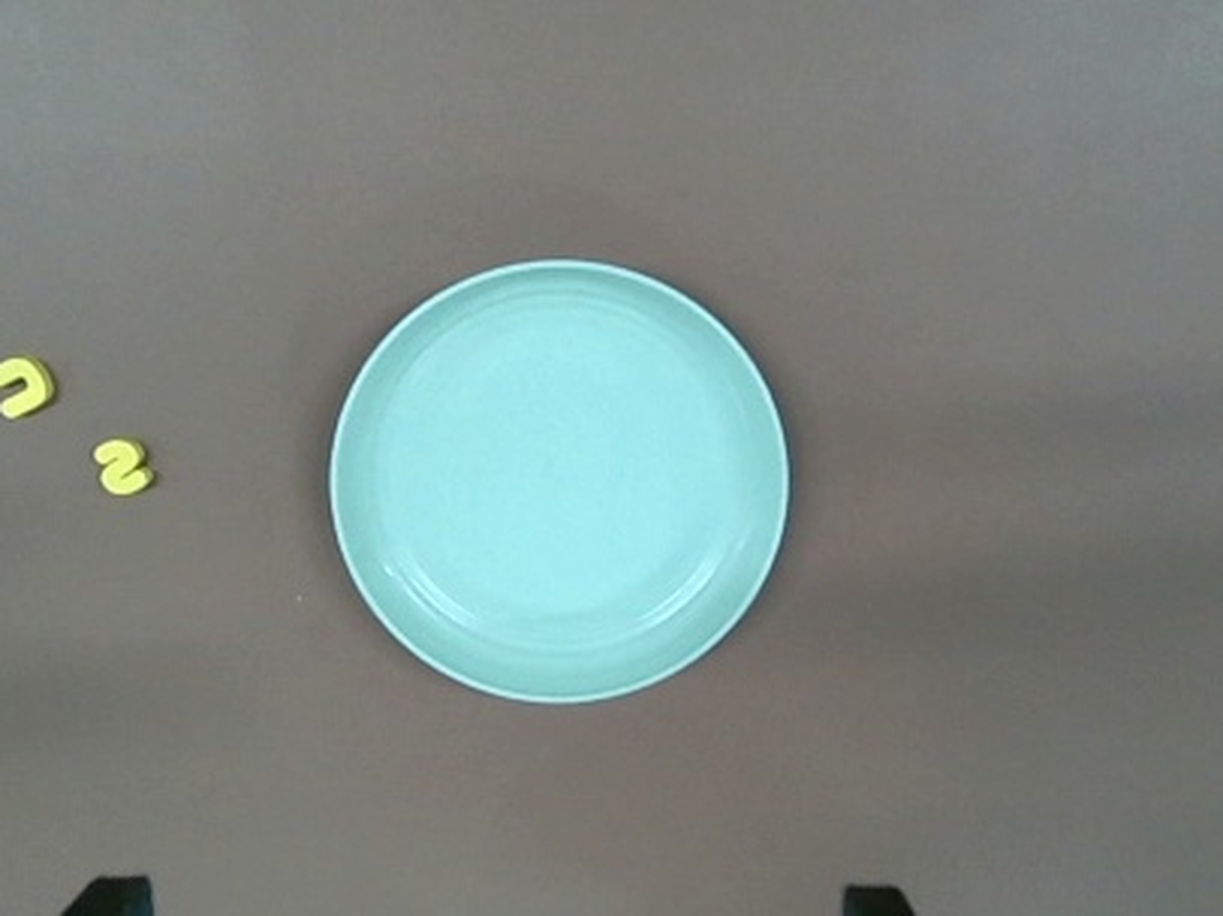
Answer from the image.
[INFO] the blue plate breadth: 19.8 centimetres
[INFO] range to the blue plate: 52.6 centimetres
